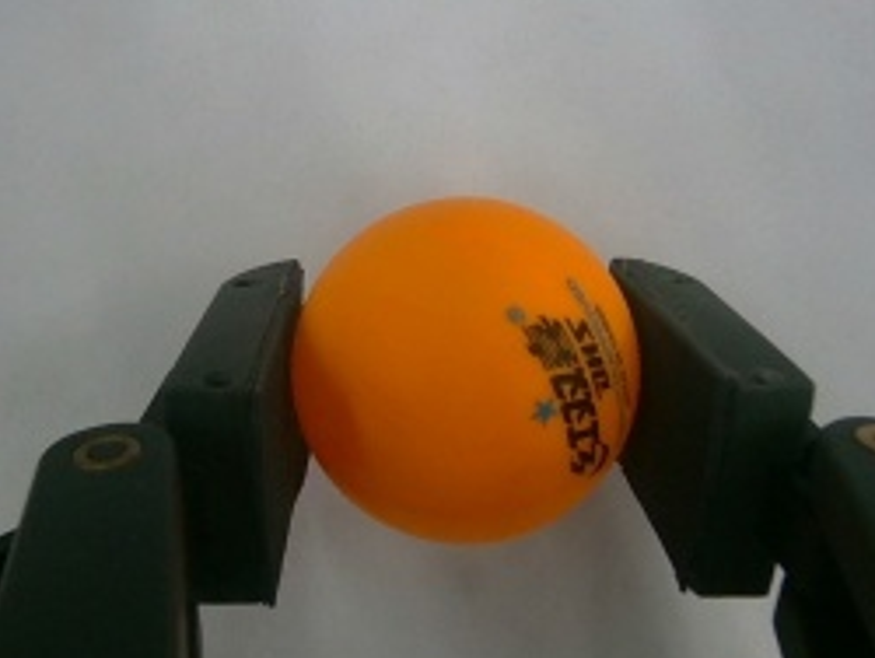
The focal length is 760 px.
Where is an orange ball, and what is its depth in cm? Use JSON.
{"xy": [467, 351], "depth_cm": 8.2}
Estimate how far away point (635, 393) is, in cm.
9.0
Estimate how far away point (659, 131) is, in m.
0.11
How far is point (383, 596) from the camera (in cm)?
11.0
